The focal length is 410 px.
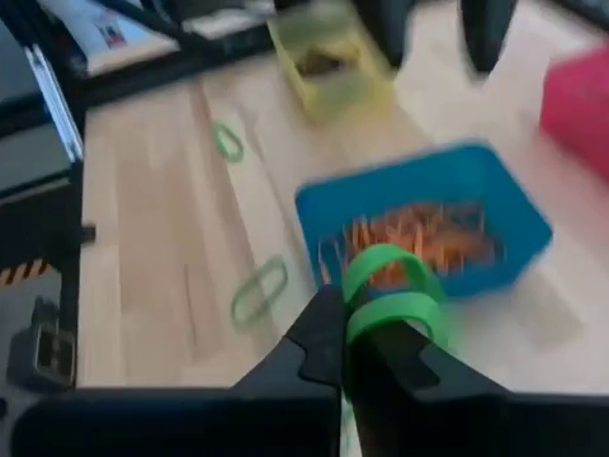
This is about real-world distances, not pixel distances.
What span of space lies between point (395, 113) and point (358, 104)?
0.157 feet

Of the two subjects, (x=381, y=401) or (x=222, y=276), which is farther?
(x=222, y=276)

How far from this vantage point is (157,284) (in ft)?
1.36

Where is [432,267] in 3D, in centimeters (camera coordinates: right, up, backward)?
(11.1, -3.4, -35.8)

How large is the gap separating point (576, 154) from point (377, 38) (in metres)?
0.40

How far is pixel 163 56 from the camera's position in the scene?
669 millimetres

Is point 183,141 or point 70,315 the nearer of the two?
point 70,315

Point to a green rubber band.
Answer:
(393, 286)

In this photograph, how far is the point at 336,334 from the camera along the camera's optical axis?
0.08 metres

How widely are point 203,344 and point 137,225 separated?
0.594 ft

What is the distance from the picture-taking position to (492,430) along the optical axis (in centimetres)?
3.8

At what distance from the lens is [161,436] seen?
1.41 inches

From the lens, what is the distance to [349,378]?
3.50 inches

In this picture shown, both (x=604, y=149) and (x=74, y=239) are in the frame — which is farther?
(x=74, y=239)

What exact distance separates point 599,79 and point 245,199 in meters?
0.42

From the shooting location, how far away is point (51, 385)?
1.108 ft

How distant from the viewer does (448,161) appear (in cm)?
38.8

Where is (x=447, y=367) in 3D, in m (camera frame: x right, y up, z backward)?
(0.023, -0.022, -0.064)
